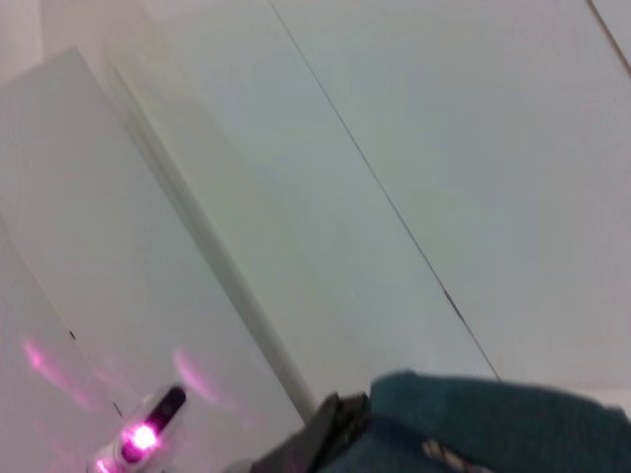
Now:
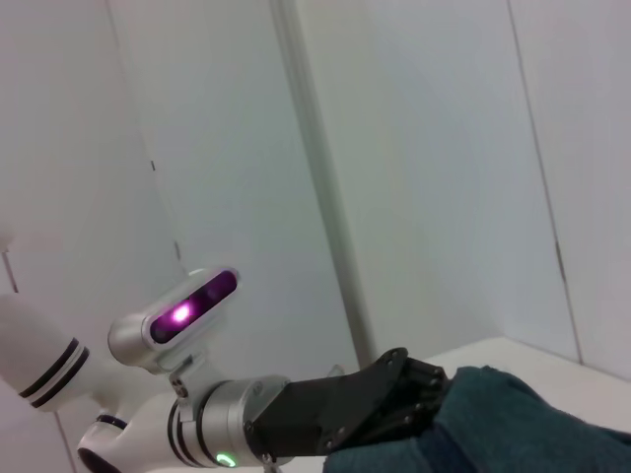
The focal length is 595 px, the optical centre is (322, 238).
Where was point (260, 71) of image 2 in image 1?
[152, 213]
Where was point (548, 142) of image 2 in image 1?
[403, 206]
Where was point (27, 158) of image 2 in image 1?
out of view
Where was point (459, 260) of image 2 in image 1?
[375, 324]
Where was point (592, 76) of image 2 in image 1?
[413, 149]
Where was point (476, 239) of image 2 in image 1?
[381, 301]
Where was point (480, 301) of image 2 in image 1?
[404, 353]
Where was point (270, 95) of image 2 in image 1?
[167, 231]
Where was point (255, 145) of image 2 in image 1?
[166, 280]
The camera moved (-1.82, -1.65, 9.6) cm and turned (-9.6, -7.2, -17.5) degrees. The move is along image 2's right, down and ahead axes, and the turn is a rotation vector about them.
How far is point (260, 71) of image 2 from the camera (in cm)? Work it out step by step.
In image 1: (152, 213)
Lens distortion: small
With the camera's turn undone = (152, 213) rotated by (9.6, 7.2, 17.5) degrees = (256, 76)
Shift in y = 76 - 71 = 5 px, too small to triangulate
Depth ≈ 134.9 cm
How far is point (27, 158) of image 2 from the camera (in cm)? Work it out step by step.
In image 1: out of view, so can't triangulate
Depth ≈ 131.8 cm
